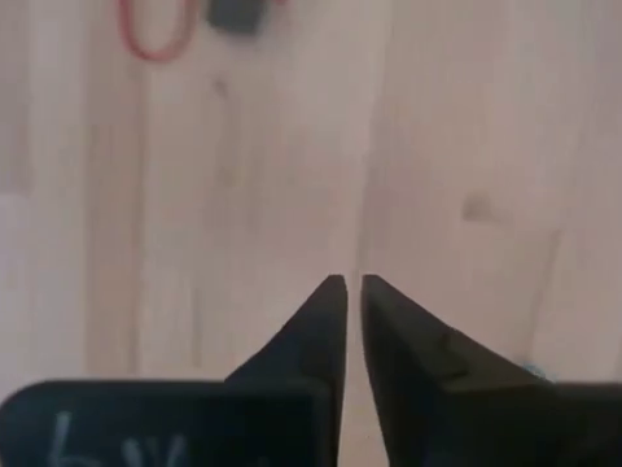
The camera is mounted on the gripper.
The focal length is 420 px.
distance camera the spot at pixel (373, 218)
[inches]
approximately 7.3 inches
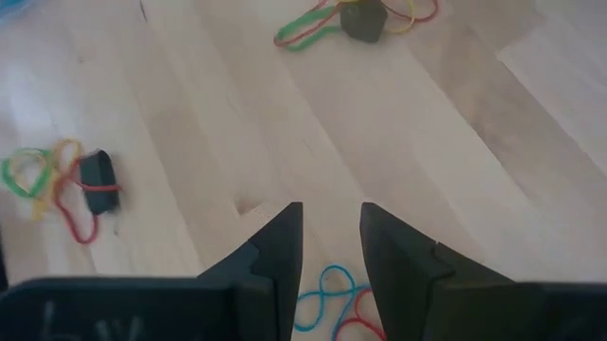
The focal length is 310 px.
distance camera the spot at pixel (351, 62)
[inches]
approximately 10.2 inches
